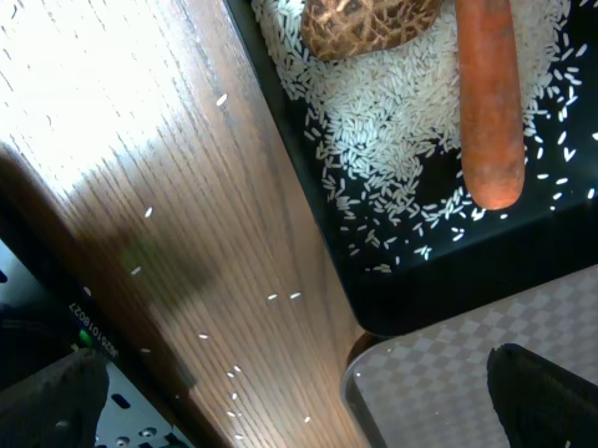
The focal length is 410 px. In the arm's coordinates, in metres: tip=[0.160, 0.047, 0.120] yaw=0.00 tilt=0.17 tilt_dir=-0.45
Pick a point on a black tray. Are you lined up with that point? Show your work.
Black tray: at (515, 253)
Where the gripper would land: (257, 161)
Gap right in the picture ≈ 0.152 m
Gap up in the picture ≈ -0.061 m
Picture right, in the arm's axes = (cos(yaw), sin(yaw)) = (cos(0.00), sin(0.00)) = (1.000, 0.000)
Picture up, in the arm's axes = (-sin(yaw), cos(yaw)) = (0.000, 1.000)
Move = gap right * picture right + gap up * picture up = 0.152 * (1.000, 0.000) + (-0.061) * (0.000, 1.000) = (0.152, -0.061) m
Target = tip + move = (0.160, 0.047) + (0.152, -0.061) = (0.312, -0.014) m
Length of the move = sqrt(0.152^2 + (-0.061)^2) = 0.164 m
Lined up (within 0.02 m)? 0.164 >= 0.02, so no
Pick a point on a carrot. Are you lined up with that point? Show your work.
Carrot: at (492, 153)
Where the gripper would land: (257, 161)
Gap right in the picture ≈ 0.109 m
Gap up in the picture ≈ 0.011 m
Picture right, in the arm's axes = (cos(yaw), sin(yaw)) = (cos(0.00), sin(0.00)) = (1.000, 0.000)
Picture up, in the arm's axes = (-sin(yaw), cos(yaw)) = (0.000, 1.000)
Move = gap right * picture right + gap up * picture up = 0.109 * (1.000, 0.000) + 0.011 * (0.000, 1.000) = (0.109, 0.011) m
Target = tip + move = (0.160, 0.047) + (0.109, 0.011) = (0.269, 0.058) m
Length of the move = sqrt(0.109^2 + 0.011^2) = 0.110 m
Lined up (within 0.02 m)? 0.110 >= 0.02, so no
